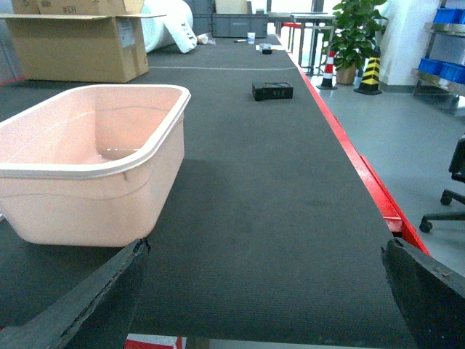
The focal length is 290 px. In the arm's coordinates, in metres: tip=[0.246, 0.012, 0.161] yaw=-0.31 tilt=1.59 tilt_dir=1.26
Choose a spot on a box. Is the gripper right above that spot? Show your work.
Box: at (88, 171)
Spot straight below the gripper: below the image
Error right in the image ≈ -0.161 m
Error up in the image ≈ 0.177 m
Image right, in the arm's axes = (cos(yaw), sin(yaw)) = (cos(-0.31), sin(-0.31)) = (0.952, -0.305)
Image up, in the arm's axes = (-sin(yaw), cos(yaw)) = (0.305, 0.952)
Move = error right × image right + error up × image up = -0.161 × (0.952, -0.305) + 0.177 × (0.305, 0.952) = (-0.099, 0.218) m
Target = tip + move = (0.246, 0.012) + (-0.099, 0.218) = (0.147, 0.230) m
Length of the move = √((-0.099)² + 0.218²) = 0.239 m
Lined up (within 0.02 m)? 0.239 ≥ 0.02, so no
